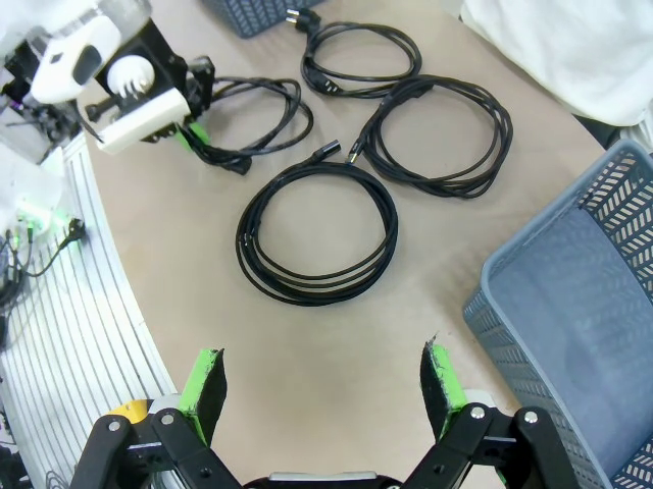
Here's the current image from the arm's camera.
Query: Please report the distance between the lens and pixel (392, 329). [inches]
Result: That's 14.0 inches.
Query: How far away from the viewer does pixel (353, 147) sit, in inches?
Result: I'd estimate 15.7 inches.
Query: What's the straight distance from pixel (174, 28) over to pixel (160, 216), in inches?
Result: Best guess: 15.8 inches.
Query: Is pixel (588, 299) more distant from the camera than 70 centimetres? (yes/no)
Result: no
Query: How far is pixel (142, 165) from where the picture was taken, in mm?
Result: I'd say 468 millimetres.
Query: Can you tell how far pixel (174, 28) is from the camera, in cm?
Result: I'd estimate 56.1 centimetres.
